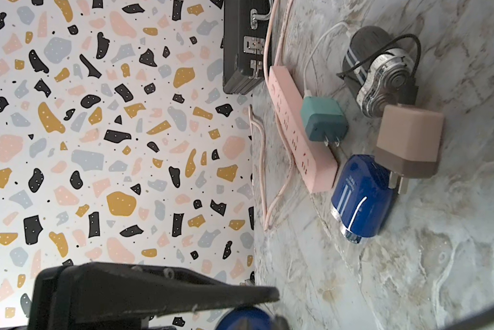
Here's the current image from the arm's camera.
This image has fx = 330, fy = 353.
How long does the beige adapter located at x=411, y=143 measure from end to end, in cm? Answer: around 6.3 centimeters
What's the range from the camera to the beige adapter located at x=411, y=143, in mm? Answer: around 224 millimeters
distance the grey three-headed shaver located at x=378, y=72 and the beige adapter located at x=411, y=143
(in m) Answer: around 0.059 meters
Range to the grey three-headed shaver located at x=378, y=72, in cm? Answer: around 25.1 centimeters
